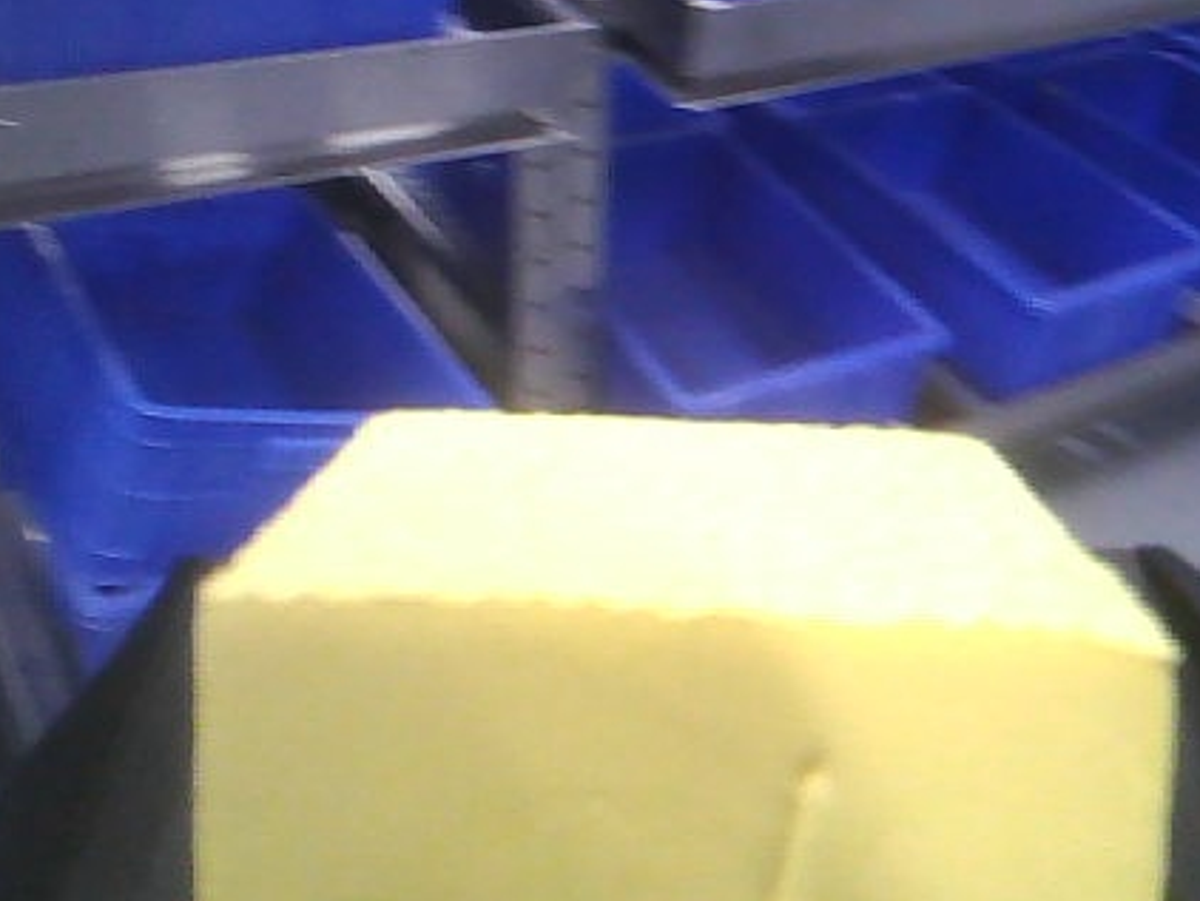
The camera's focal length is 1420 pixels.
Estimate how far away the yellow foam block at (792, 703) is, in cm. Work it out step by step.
Actual size: about 5.5 cm
Edges: (194, 703), (1175, 703)
Size in pixels = 1175 - 194 = 981 px
Depth = focal length * actual size / size in pixels = 1420 * 5.5 / 981 = 8.0 cm
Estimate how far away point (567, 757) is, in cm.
8.0
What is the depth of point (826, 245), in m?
1.745
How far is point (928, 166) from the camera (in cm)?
217.5
